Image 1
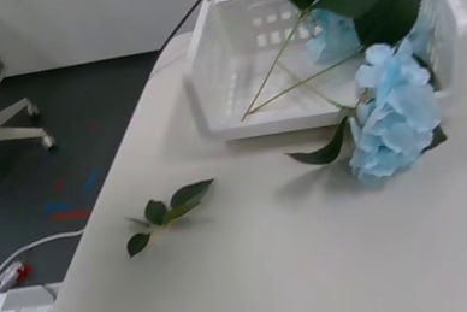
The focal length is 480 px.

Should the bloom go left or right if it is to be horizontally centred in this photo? left
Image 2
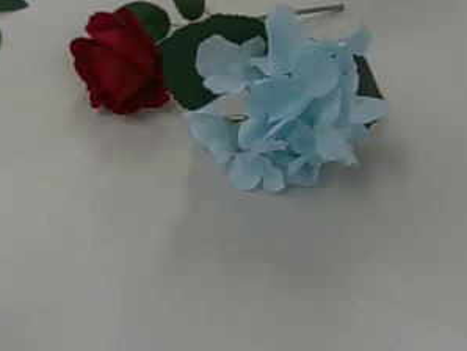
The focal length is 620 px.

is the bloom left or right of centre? left
